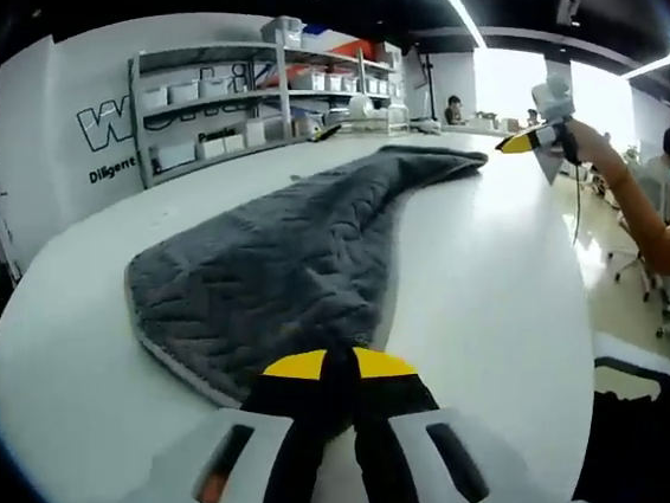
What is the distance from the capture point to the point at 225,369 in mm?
117

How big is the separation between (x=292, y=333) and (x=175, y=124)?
9.241ft

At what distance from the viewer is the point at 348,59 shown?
9.383 feet

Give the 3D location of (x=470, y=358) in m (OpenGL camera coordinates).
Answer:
(0.072, -0.058, -0.112)

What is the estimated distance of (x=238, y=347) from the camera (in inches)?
5.20

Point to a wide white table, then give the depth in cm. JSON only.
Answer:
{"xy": [498, 277], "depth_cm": 16.4}

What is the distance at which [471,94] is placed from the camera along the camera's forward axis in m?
4.477

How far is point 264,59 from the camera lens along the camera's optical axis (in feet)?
7.904

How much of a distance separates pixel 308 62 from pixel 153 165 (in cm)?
256.8

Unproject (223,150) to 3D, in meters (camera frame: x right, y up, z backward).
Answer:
(-1.126, 0.996, -2.190)

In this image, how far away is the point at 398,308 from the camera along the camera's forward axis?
15.4cm

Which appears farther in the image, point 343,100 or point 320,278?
point 343,100

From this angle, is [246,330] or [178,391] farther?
[246,330]

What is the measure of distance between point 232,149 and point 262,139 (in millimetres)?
378

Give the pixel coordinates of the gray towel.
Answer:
(285, 253)

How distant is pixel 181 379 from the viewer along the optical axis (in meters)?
0.109

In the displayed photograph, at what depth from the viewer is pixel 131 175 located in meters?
1.778

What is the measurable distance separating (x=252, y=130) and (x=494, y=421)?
9.277 feet

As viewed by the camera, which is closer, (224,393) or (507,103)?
(224,393)
